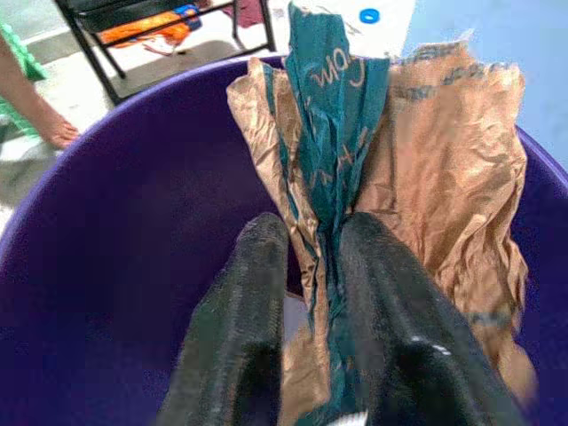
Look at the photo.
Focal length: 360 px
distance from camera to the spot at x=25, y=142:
1.105 m
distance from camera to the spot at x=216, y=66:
0.225 m
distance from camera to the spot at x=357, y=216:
0.091 m
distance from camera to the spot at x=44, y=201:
0.185 m
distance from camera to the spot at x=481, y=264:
0.101 m
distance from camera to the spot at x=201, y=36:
1.314 m
